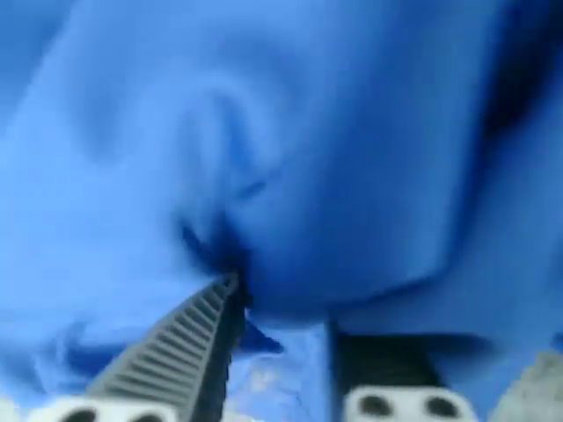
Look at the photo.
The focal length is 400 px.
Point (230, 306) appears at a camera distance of 109 mm.
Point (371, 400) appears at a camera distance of 75 mm.
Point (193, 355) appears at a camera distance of 88 mm.
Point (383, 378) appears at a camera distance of 83 mm.
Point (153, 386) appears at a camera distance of 80 mm.
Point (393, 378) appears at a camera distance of 83 mm.
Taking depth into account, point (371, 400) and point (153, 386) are 43 mm apart.
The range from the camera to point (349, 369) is 86 mm.
